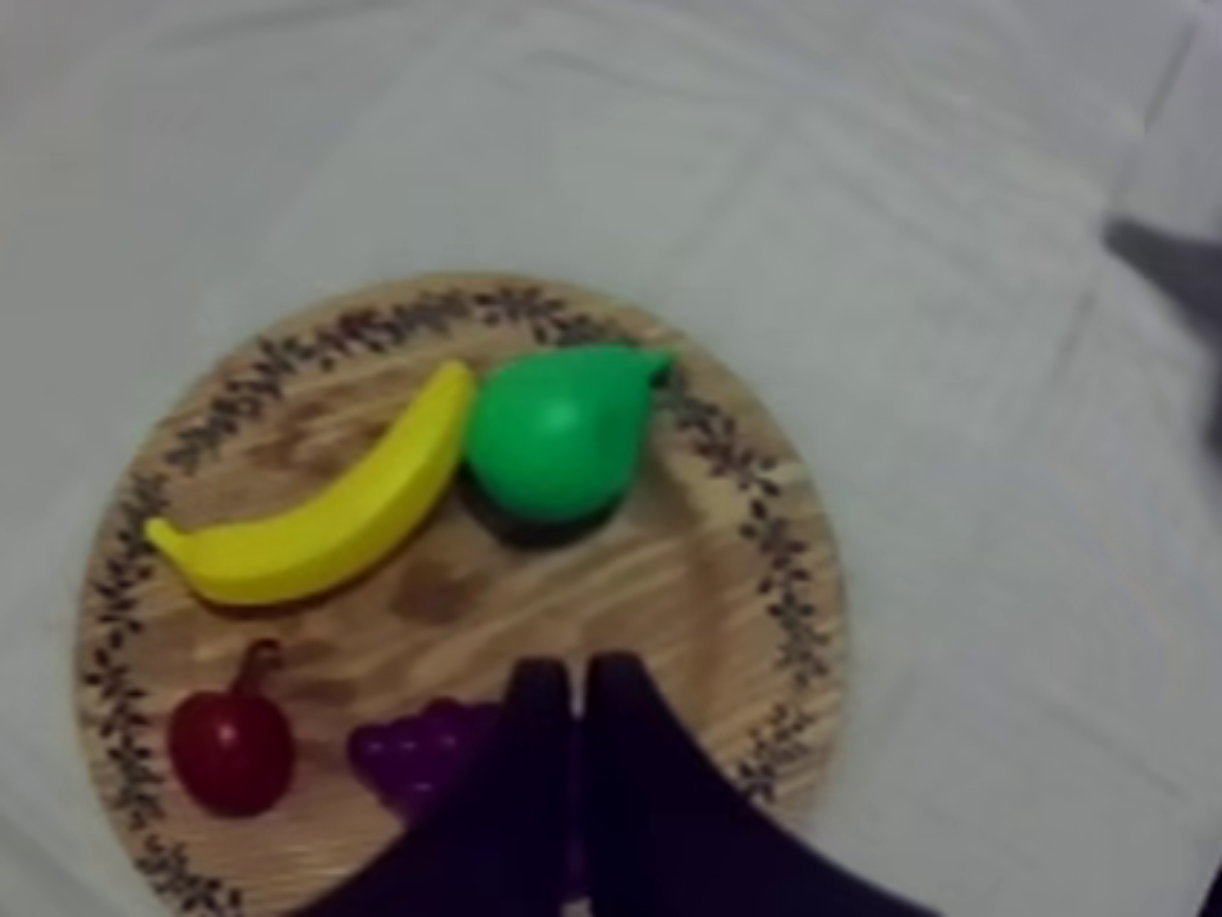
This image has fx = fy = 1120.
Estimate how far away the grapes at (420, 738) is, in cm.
42.9
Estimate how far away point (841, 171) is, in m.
0.531
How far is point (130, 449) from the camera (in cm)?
50.3
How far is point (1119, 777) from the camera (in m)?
0.406
